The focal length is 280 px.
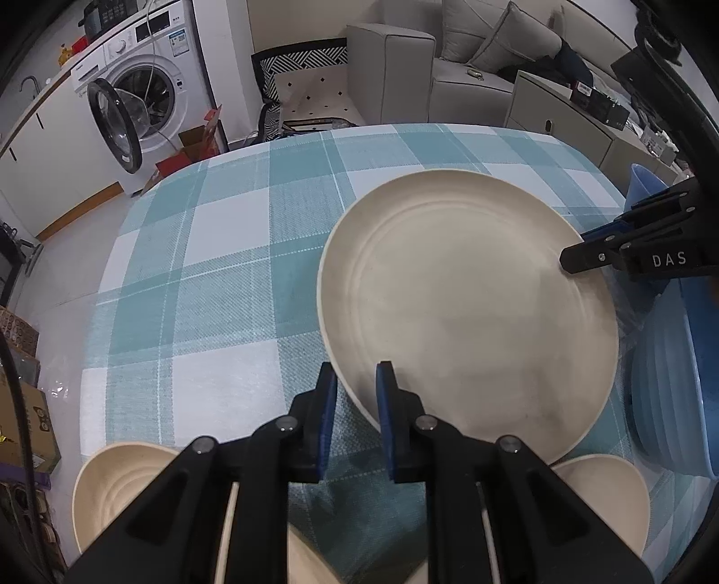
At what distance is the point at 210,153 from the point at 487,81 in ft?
3.841

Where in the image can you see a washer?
(139, 99)

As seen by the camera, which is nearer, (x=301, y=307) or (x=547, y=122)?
(x=301, y=307)

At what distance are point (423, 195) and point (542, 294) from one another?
0.356 ft

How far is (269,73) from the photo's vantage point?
1.100 metres

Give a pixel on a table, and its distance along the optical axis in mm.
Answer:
[224, 251], 192 mm

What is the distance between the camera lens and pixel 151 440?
120 mm

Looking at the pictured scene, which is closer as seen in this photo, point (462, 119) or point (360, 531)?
point (360, 531)

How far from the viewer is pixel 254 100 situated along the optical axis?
3.435 feet

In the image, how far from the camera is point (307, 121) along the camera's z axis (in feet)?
3.921

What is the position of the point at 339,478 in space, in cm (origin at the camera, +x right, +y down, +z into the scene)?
(-0.9, 9.0, 11.7)

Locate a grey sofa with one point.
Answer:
[449,59]

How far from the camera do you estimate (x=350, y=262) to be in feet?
0.517

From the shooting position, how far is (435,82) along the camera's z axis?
0.734 m

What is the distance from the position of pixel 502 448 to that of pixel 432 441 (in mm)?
21

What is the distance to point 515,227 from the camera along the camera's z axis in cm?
17.9

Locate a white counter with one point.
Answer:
(33,106)

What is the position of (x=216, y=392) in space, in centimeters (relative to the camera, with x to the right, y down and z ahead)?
(-8.2, 5.5, 13.9)

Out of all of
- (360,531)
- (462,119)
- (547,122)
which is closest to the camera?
(360,531)

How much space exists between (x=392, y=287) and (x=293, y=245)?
0.264ft

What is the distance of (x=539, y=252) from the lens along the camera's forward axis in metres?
0.171
